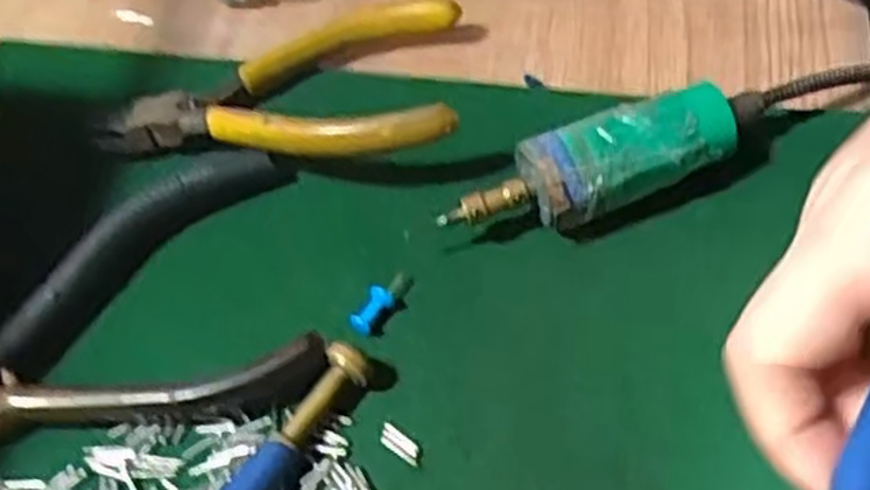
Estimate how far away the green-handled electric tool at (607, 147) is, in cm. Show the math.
Opposite edges: (437, 222), (735, 111)
True span parallel to the image plane ≈ 9.7 cm
Apparent span = sqrt((735 - 437)^2 + (222 - 111)^2) = 318 px
Focal length ≈ 1000 px
Depth = focal length * true span / apparent span = 1000 * 9.7 / 318 = 30.5 cm
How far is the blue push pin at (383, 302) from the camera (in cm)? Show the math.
Opposite edges: (404, 275), (355, 335)
True span parallel to the image plane ≈ 2.3 cm
Apparent span = sqrt((404 - 355)^2 + (335 - 275)^2) = 77 px
Depth = focal length * true span / apparent span = 1000 * 2.3 / 77 = 29.9 cm
